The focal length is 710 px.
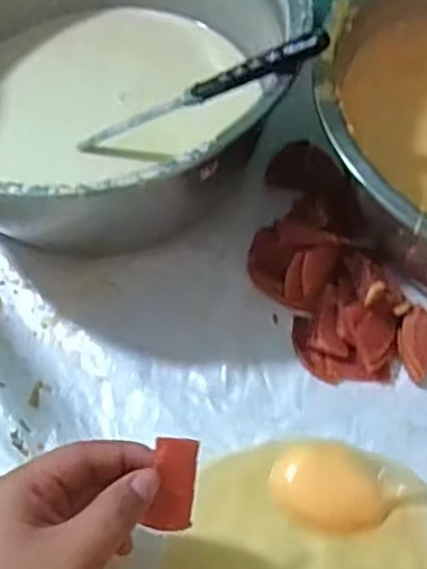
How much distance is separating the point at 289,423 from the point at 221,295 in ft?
0.351

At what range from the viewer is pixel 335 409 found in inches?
18.13

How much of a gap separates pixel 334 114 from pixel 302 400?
18.0 cm

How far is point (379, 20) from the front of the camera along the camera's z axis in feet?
1.756

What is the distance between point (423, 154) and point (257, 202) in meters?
0.122

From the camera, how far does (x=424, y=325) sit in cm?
47.8

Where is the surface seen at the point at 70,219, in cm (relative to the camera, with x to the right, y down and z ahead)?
(-10.5, -4.7, 52.1)

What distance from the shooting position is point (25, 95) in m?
0.580

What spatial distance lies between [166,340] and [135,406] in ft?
0.176

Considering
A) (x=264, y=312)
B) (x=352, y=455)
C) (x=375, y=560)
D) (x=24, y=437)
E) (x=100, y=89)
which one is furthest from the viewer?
(x=100, y=89)

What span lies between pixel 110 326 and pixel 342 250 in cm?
16.9

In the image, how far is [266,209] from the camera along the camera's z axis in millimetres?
546

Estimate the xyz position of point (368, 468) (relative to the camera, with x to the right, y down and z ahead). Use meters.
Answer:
(0.074, 0.088, 0.342)

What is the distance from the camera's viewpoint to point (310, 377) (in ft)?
1.552

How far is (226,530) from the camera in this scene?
42.1 cm

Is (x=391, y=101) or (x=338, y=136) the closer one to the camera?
(x=338, y=136)

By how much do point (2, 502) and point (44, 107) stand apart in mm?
346

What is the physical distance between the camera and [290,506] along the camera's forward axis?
1.128 feet

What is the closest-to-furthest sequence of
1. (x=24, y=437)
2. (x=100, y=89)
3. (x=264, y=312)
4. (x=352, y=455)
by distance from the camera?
1. (x=352, y=455)
2. (x=24, y=437)
3. (x=264, y=312)
4. (x=100, y=89)

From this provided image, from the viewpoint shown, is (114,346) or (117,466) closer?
(117,466)

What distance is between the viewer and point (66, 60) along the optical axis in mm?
595

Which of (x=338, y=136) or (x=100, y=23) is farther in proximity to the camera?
(x=100, y=23)

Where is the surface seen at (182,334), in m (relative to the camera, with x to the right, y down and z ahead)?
(-0.022, 0.035, 0.494)
